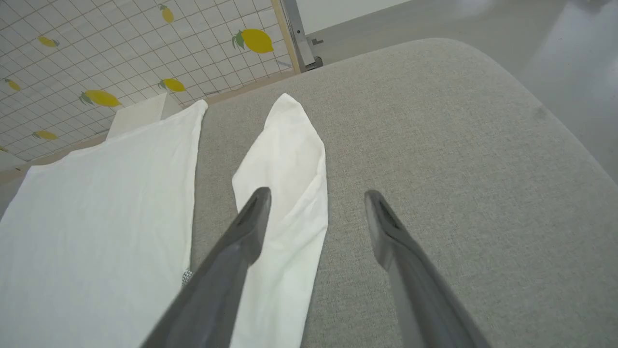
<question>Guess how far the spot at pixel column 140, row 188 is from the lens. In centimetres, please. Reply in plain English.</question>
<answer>In this image, the depth of the spot at pixel column 140, row 188 is roughly 29.9 centimetres.</answer>
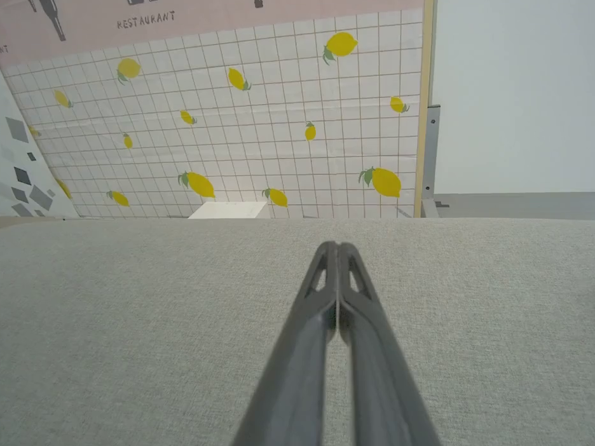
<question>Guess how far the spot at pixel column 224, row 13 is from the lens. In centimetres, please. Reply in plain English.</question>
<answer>In this image, the depth of the spot at pixel column 224, row 13 is roughly 76.8 centimetres.</answer>
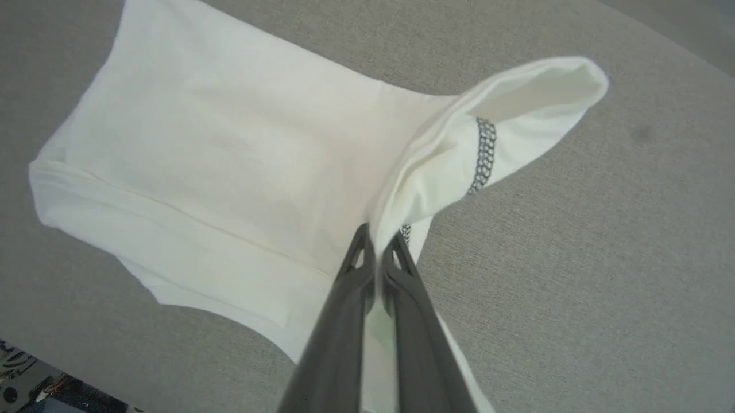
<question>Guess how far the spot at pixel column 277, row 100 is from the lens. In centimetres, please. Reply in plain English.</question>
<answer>In this image, the depth of the spot at pixel column 277, row 100 is roughly 20.6 centimetres.</answer>
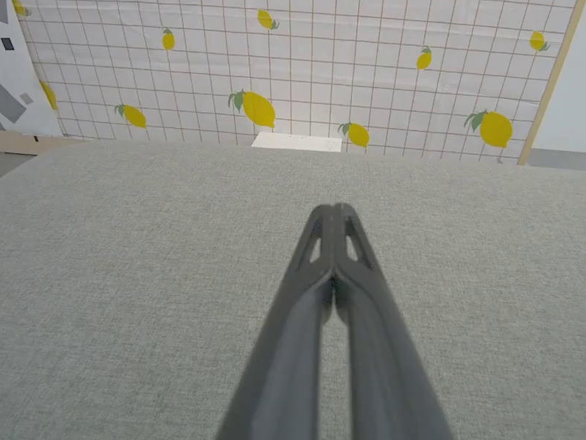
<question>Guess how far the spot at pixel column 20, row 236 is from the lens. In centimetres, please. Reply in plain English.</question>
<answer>In this image, the depth of the spot at pixel column 20, row 236 is roughly 30.2 centimetres.</answer>
